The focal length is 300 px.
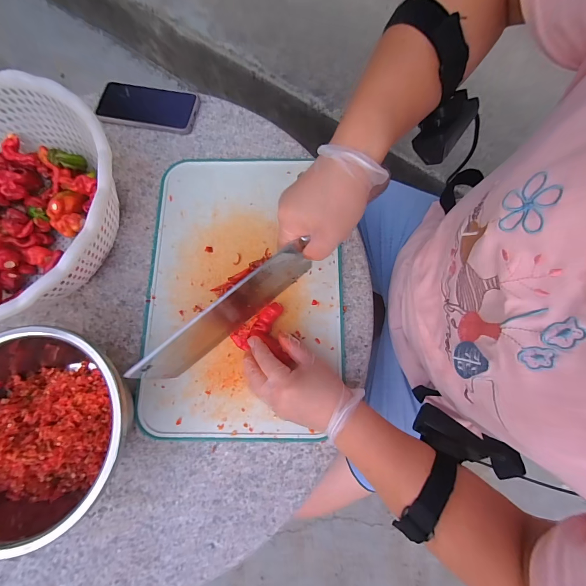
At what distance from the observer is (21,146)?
0.459 meters

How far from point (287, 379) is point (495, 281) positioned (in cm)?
21.0

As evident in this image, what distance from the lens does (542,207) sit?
0.180m

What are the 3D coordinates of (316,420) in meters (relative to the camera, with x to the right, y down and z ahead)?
(0.025, 0.138, 0.326)

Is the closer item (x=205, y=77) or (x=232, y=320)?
(x=232, y=320)

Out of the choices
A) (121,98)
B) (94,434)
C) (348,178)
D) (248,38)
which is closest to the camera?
(348,178)

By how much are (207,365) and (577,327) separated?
0.370m

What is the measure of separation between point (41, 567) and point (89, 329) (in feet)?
0.918

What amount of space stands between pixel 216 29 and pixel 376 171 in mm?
1129

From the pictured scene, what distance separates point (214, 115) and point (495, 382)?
54.0 centimetres

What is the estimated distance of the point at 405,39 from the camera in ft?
0.771

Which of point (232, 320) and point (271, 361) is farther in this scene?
point (232, 320)

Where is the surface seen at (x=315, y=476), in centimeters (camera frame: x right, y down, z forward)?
(2.8, 22.8, 37.4)

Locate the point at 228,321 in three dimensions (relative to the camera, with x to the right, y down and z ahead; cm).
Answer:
(-8.3, 3.7, 38.8)

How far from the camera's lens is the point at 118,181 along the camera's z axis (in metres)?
0.478

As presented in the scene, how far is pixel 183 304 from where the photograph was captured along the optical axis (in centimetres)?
42.2

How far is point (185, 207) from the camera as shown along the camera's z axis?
45.8 centimetres

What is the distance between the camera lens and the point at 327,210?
268 mm

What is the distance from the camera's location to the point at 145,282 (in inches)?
17.25

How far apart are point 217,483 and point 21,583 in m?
0.245

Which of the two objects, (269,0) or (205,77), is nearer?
(269,0)

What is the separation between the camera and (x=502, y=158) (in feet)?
2.828

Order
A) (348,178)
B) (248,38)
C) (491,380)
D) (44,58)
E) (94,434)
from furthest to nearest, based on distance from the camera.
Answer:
(44,58) → (248,38) → (94,434) → (348,178) → (491,380)
